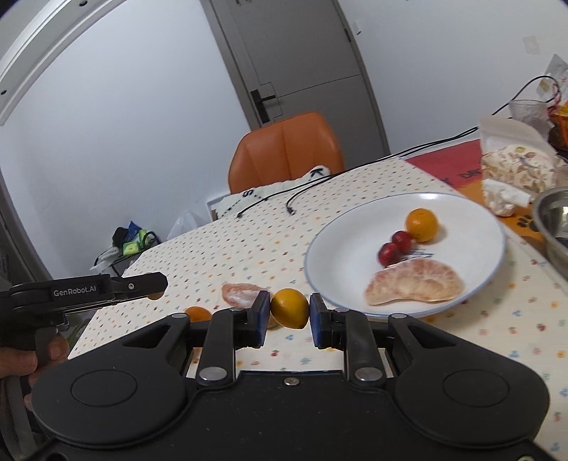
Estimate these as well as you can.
<question>Estimate depth: pixel (219, 35). [meters] Reply in plain English.</question>
<answer>Approximately 1.35 m.</answer>
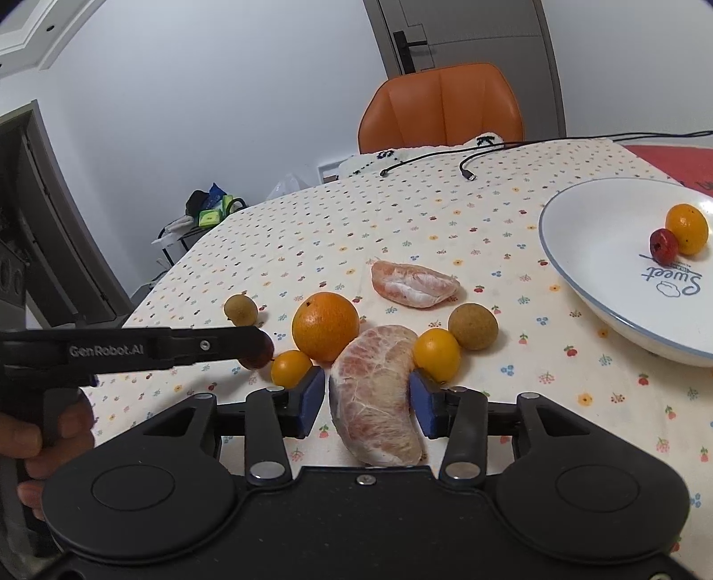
<question>Estimate depth: pixel (213, 63). [meters] Reply in plain English.</question>
<answer>Approximately 1.36 m.</answer>
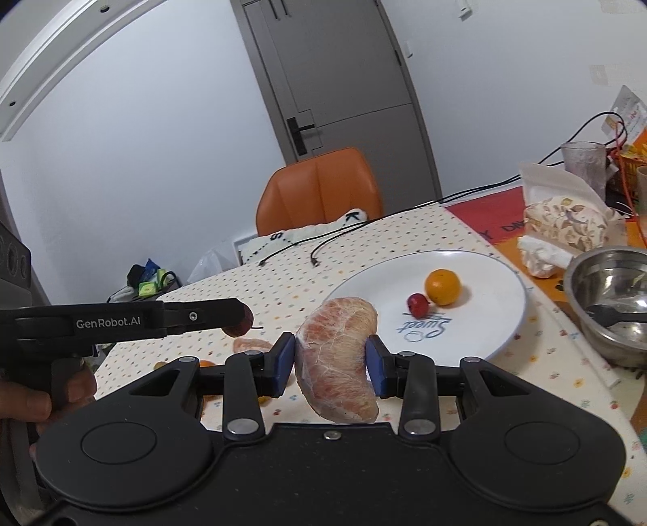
<question>Estimate depth: pixel (117, 177). [meters] Reply in plain English.</question>
<answer>Approximately 1.64 m.</answer>
